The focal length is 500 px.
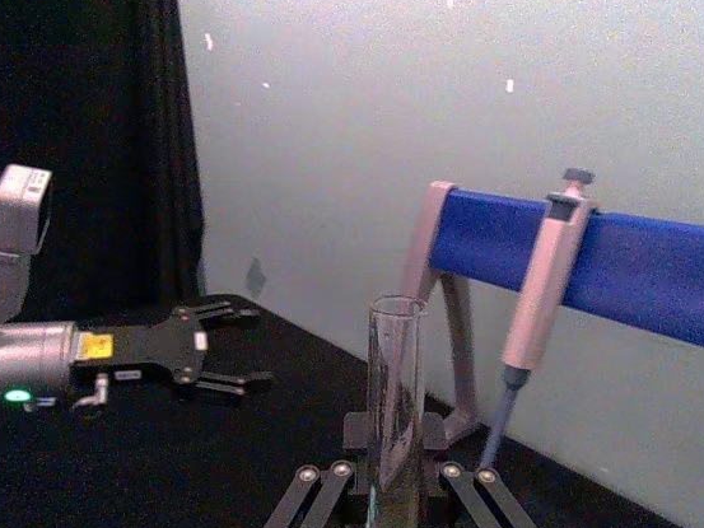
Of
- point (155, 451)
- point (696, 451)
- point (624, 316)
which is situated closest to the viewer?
point (624, 316)

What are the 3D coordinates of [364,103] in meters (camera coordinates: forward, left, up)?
(0.636, -0.017, 0.203)

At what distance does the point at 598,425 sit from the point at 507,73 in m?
0.35

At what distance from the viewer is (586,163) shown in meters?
0.44

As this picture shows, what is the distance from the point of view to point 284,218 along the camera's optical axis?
2.675 ft

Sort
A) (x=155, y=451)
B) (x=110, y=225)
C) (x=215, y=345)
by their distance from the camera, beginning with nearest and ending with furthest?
1. (x=155, y=451)
2. (x=215, y=345)
3. (x=110, y=225)

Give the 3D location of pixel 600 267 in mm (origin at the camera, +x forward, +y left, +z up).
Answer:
(324, -164, -3)

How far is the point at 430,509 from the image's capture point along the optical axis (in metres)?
0.13

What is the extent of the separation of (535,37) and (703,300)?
291 mm

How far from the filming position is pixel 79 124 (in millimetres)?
903

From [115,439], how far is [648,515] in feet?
1.67

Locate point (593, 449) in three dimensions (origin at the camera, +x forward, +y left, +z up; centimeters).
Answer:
(46.9, -23.3, -17.9)

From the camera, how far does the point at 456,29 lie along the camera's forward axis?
1.691ft

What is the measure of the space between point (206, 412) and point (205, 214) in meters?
0.55

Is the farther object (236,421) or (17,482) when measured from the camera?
(236,421)

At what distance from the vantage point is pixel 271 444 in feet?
1.68

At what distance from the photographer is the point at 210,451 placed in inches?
19.55

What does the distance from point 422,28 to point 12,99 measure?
27.26 inches

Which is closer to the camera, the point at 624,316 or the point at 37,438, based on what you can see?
the point at 624,316

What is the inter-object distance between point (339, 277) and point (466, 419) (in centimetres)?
28.5

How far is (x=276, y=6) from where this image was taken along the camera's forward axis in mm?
741

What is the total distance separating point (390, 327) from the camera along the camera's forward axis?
13.1 cm

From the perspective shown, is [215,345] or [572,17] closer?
[572,17]
